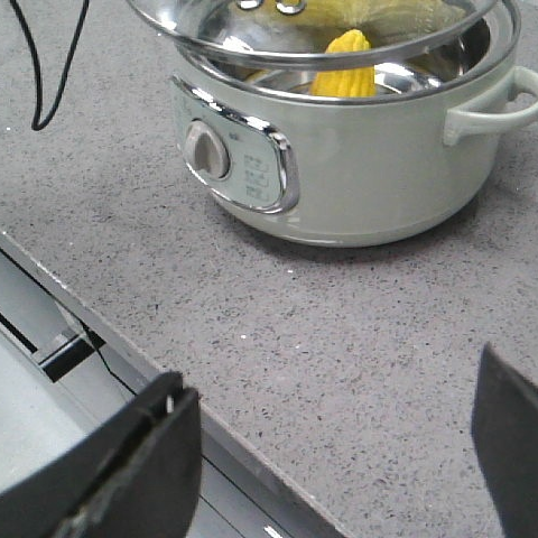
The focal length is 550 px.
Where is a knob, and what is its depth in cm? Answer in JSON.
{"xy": [205, 151], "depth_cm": 35.4}
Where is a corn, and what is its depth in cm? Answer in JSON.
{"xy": [352, 83], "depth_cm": 40.0}
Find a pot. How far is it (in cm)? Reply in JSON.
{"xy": [315, 170], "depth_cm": 33.5}
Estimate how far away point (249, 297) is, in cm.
38.4
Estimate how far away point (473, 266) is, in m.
0.402
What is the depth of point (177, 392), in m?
0.102
